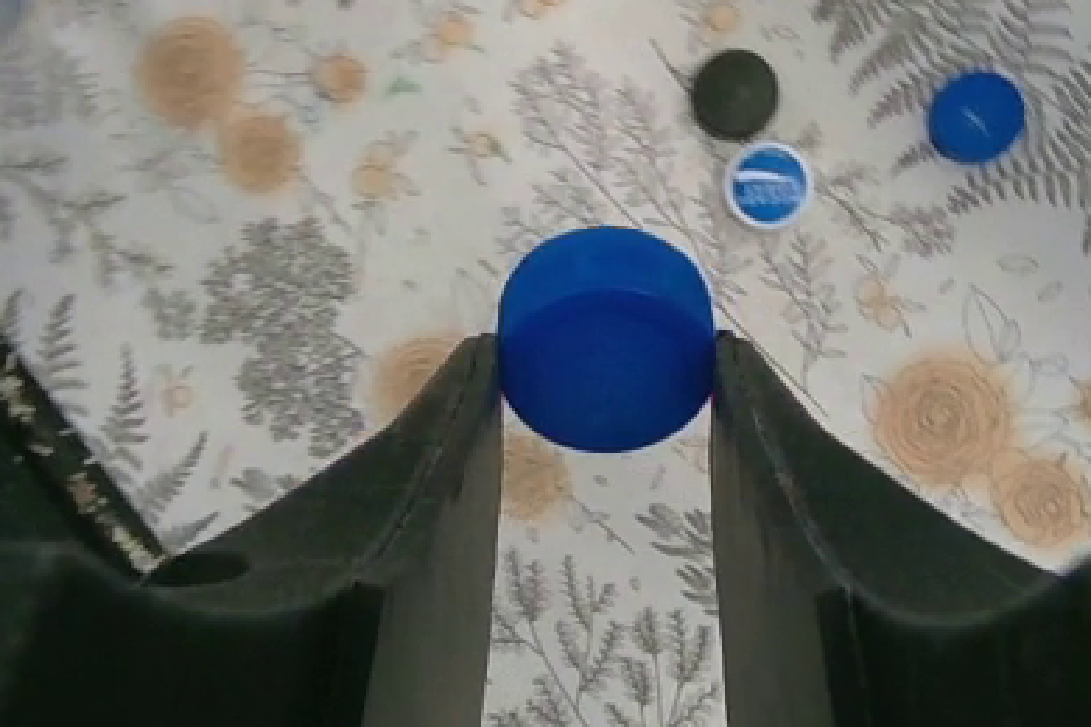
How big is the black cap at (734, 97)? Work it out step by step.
Real size ≈ 2.9 cm
Opposite edges: (734, 51), (734, 138)
Size in pixels = 138 - 51 = 87 px
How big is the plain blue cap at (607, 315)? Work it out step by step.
Real size ≈ 3.1 cm
Opposite edges: (607, 227), (607, 451)
Size in pixels = 451 - 227 = 224 px
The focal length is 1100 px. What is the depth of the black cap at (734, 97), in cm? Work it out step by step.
Depth = focal length × real size / size in pixels = 1100 × 2.9 / 87 = 36.7 cm
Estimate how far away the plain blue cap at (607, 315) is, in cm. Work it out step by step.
Depth = focal length × real size / size in pixels = 1100 × 3.1 / 224 = 15.2 cm
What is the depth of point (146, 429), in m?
0.389
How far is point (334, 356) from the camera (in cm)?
38.4
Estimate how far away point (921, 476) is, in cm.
36.1
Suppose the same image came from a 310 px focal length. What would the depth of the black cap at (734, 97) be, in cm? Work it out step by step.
Depth = focal length × real size / size in pixels = 310 × 2.9 / 87 = 10.3 cm
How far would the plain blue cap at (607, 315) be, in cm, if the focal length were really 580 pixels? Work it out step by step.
Depth = focal length × real size / size in pixels = 580 × 3.1 / 224 = 8.0 cm
